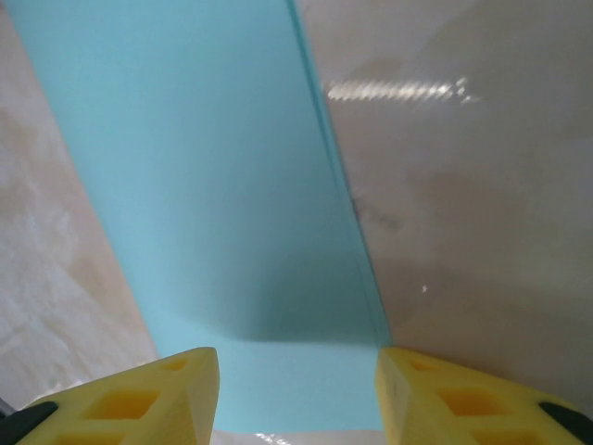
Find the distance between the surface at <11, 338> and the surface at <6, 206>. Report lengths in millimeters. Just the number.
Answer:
114
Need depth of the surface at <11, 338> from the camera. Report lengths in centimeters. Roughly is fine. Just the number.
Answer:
23
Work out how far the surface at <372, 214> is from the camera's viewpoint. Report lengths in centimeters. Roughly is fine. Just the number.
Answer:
8
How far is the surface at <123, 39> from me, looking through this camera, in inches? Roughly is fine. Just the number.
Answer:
4
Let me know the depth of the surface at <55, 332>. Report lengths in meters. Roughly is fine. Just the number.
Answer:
0.19
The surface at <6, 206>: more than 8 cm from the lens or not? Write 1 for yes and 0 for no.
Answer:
1
